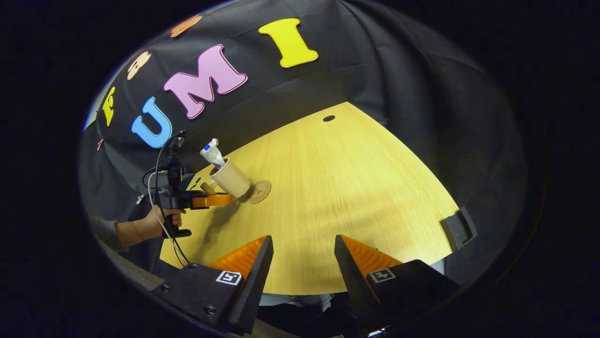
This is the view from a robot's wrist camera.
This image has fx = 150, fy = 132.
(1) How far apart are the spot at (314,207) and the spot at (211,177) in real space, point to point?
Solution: around 10.3 inches
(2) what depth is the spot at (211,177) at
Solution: around 12.8 inches
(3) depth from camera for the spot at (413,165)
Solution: around 9.3 inches
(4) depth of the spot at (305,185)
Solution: around 13.5 inches
